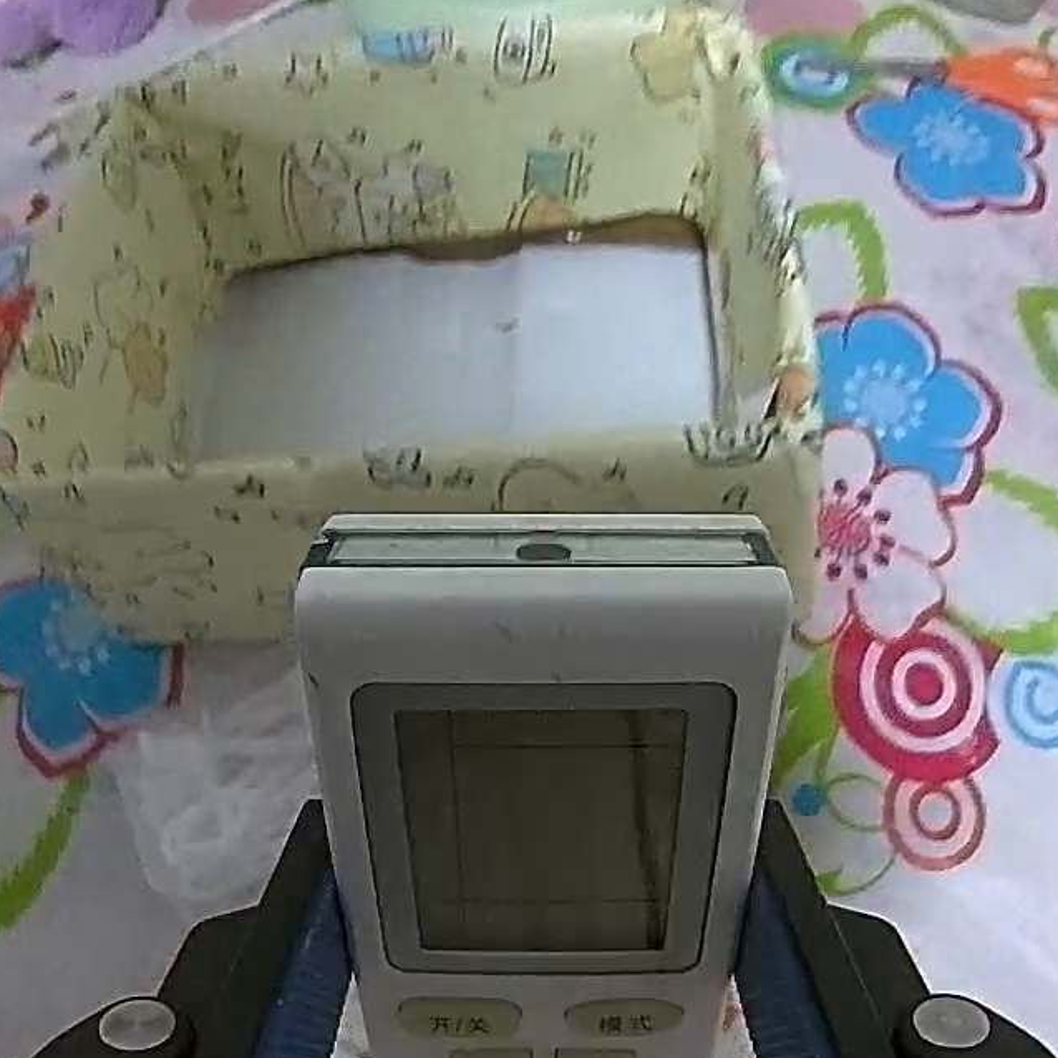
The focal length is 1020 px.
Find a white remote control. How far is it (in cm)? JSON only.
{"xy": [544, 705], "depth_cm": 8.7}
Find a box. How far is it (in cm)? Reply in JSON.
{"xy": [249, 158], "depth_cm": 30.5}
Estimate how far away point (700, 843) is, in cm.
9.5
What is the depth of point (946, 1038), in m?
0.071
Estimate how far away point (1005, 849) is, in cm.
25.4
